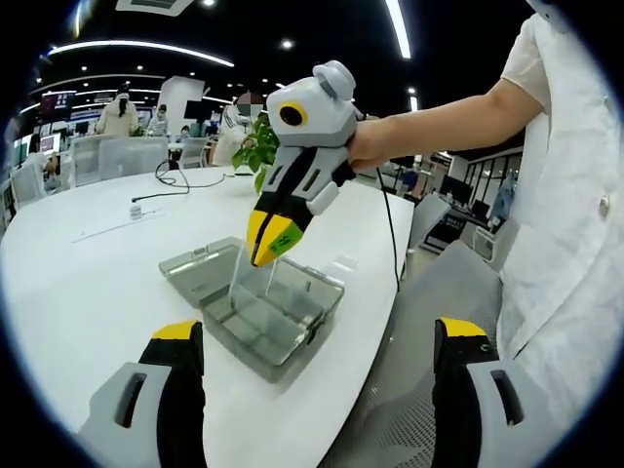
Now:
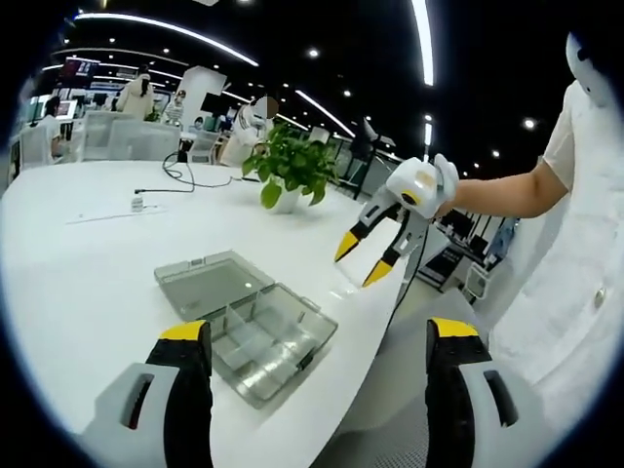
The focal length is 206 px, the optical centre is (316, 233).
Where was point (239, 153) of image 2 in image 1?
[229, 152]
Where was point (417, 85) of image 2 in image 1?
[395, 60]
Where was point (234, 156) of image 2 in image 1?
[225, 156]
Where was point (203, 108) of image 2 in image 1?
[186, 116]
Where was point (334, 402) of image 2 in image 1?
[352, 368]
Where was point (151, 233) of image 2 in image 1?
[153, 234]
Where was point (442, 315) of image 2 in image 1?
[448, 267]
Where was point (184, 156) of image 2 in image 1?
[176, 165]
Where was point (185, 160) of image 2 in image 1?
[177, 168]
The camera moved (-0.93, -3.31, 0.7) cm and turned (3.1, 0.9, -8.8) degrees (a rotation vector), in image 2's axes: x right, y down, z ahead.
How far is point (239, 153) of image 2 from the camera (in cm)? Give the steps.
In image 1: (229, 152)
Lens distortion: too large to triangulate
Depth ≈ 161.6 cm
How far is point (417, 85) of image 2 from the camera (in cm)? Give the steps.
In image 1: (395, 60)
Lens distortion: too large to triangulate
Depth ≈ 262.5 cm
